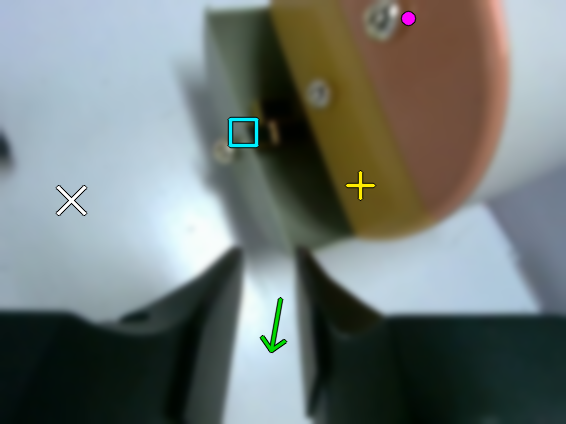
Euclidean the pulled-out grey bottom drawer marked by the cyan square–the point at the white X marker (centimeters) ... 16.9
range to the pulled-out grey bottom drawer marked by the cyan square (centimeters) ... 26.8
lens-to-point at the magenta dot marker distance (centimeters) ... 17.2
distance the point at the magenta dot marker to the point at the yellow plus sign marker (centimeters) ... 10.7
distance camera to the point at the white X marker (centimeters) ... 30.4
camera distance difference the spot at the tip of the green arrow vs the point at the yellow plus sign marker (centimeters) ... 8.7
